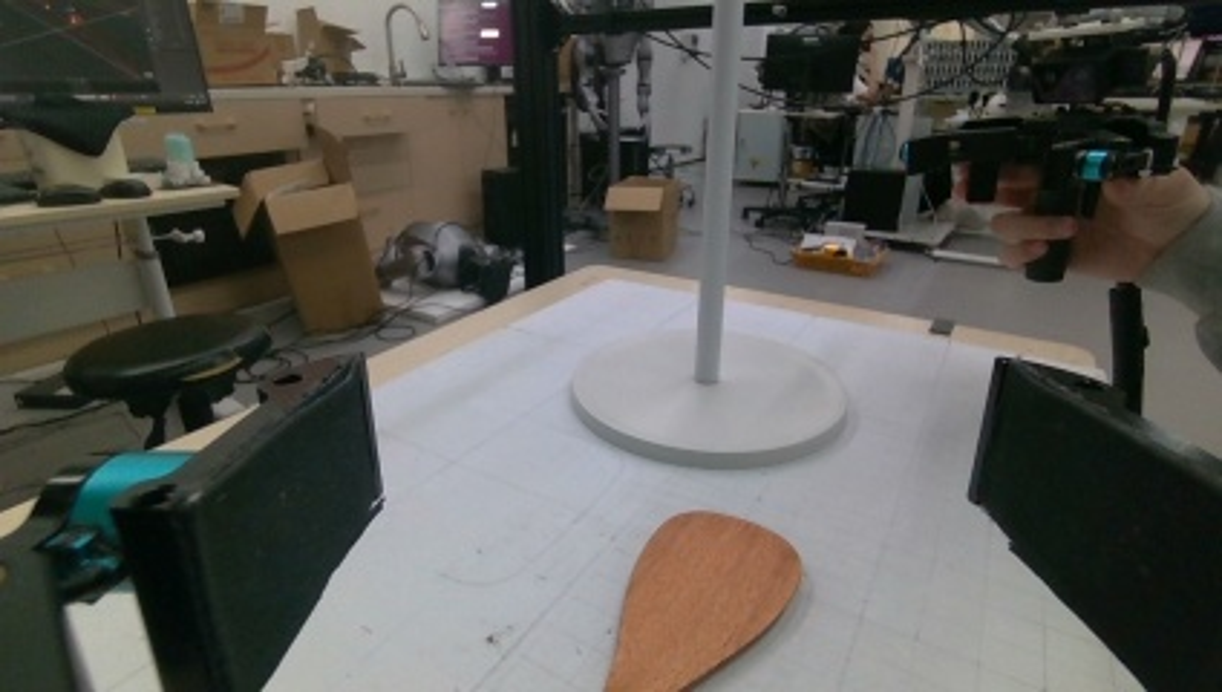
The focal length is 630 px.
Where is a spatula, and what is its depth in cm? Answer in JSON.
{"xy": [704, 598], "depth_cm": 29.0}
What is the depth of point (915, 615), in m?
0.288
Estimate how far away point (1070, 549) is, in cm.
7.7
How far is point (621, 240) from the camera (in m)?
3.176
